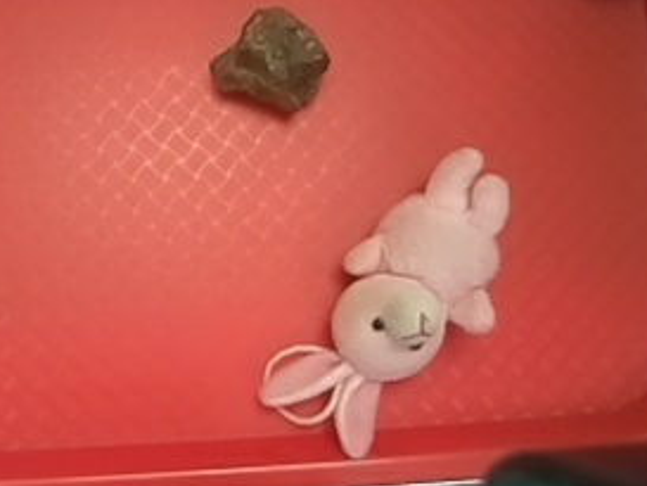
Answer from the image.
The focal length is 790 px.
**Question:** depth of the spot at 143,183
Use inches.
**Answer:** 11.1

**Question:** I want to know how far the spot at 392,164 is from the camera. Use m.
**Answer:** 0.301

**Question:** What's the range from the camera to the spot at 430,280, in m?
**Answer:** 0.281

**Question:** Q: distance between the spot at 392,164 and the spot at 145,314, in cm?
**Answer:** 10.7

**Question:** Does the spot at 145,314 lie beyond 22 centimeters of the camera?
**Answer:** Yes

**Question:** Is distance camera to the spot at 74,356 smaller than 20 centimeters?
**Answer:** No

